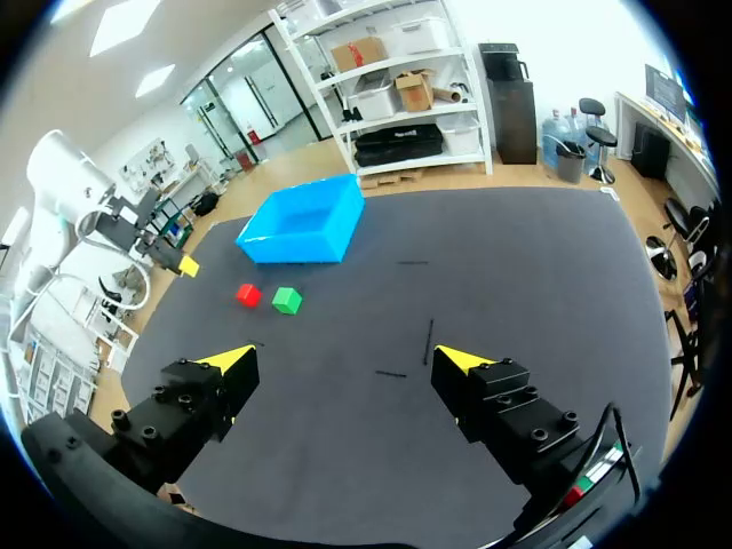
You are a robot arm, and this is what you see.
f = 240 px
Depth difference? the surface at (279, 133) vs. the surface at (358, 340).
325 centimeters.
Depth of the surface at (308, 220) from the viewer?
Estimated at 53 centimeters.
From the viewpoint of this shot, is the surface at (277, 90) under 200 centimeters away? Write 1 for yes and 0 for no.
0
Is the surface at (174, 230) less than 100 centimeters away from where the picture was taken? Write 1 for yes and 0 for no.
0
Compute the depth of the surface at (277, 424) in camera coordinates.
I'd say 25 centimeters.
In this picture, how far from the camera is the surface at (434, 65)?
Its depth is about 132 centimeters.
